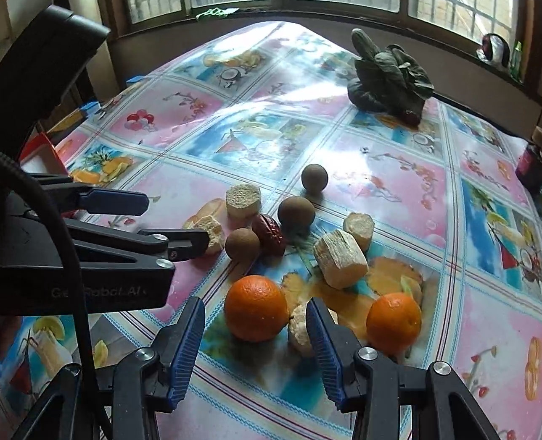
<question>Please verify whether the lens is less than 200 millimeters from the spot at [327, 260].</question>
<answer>Yes</answer>
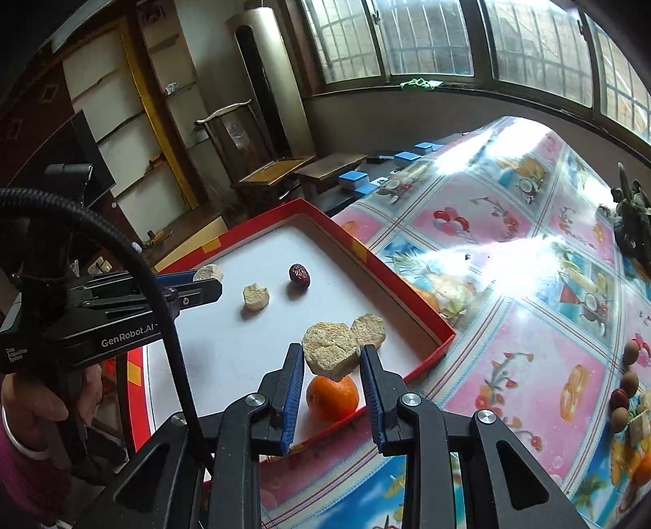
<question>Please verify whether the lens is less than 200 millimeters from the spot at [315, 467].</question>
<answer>Yes</answer>
